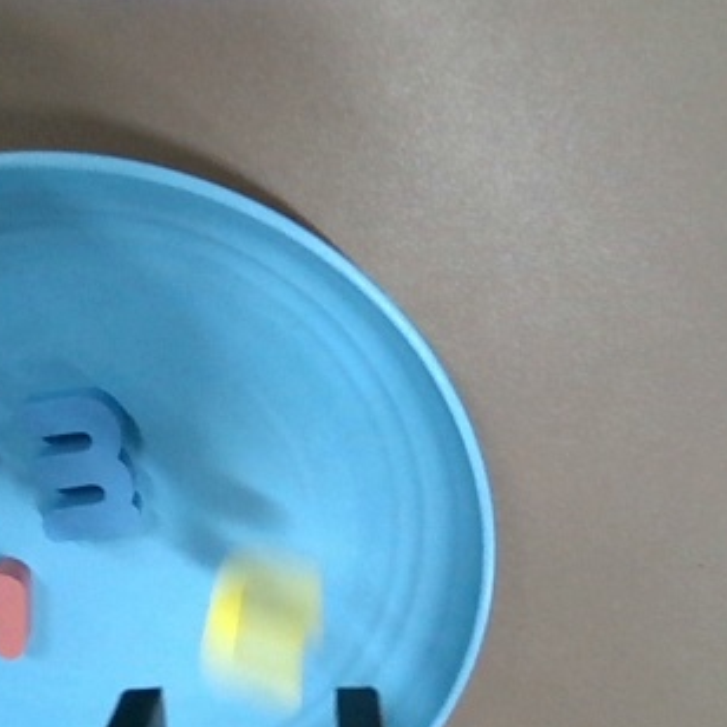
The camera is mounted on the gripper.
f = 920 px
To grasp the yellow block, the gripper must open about 28 millimeters.
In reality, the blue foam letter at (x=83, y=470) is 23 millimeters wide.
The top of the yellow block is 32 millimeters above the table.
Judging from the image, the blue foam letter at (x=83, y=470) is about 36 millimeters long.
